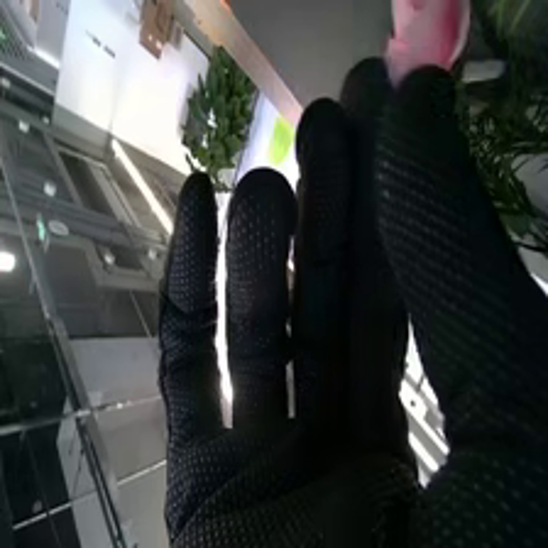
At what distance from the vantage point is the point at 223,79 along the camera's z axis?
261.0 cm

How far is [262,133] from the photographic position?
2.739 metres

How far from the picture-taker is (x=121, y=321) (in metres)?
3.227

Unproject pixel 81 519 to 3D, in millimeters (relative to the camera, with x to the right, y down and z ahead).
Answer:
(-1548, 1107, 2176)

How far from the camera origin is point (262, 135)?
8.992 feet

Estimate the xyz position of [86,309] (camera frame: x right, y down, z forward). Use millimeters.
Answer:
(-2085, 235, 3010)

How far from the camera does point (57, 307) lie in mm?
2787

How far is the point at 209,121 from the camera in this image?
2708 millimetres

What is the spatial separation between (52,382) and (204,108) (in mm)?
1932

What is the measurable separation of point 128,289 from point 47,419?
1.407 meters

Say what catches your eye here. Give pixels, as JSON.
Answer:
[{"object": "pink flower", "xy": [426, 35]}]

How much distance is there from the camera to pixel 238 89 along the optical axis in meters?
2.668

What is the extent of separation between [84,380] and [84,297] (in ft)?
2.305

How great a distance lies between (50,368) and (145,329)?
1.041m

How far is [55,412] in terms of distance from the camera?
230.5cm

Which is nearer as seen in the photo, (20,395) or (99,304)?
(20,395)
